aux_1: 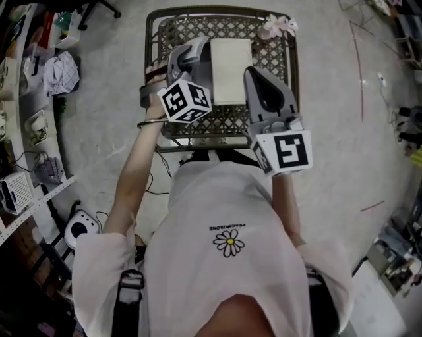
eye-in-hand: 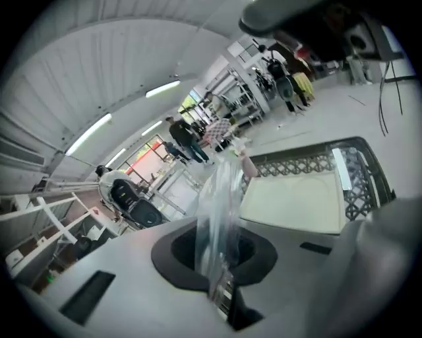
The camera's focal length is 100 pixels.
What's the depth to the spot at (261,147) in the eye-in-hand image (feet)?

Approx. 6.0 feet

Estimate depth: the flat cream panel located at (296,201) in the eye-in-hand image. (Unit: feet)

Approx. 0.6 feet

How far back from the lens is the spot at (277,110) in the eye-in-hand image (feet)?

Approx. 8.3 feet

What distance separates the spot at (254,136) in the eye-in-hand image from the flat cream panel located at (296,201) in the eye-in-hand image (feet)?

Approx. 8.3 feet

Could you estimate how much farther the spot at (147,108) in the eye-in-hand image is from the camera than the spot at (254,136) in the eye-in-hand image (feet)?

Approx. 1.7 feet

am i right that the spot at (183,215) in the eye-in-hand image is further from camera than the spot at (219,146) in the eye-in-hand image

Nope

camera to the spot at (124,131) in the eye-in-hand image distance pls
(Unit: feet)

Approx. 9.3 feet

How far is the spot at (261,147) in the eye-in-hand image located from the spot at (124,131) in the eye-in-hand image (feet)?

Approx. 14.4 feet

